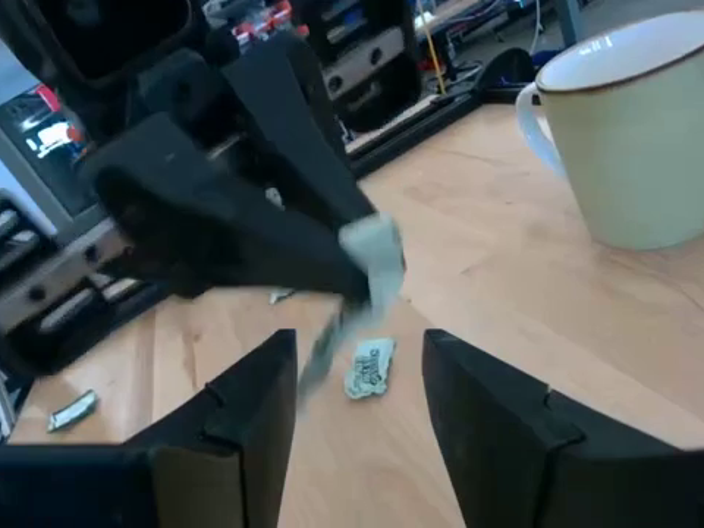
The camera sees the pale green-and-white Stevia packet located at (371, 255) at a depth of 10 cm.
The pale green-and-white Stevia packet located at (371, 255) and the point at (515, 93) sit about 61 cm from each other.
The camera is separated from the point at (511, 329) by 31 cm.
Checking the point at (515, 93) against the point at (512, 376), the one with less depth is the point at (512, 376).
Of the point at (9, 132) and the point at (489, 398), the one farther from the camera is the point at (9, 132).
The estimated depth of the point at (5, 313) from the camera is 13 cm.
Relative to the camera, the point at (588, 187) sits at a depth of 32 cm.
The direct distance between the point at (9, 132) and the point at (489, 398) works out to 485 cm.
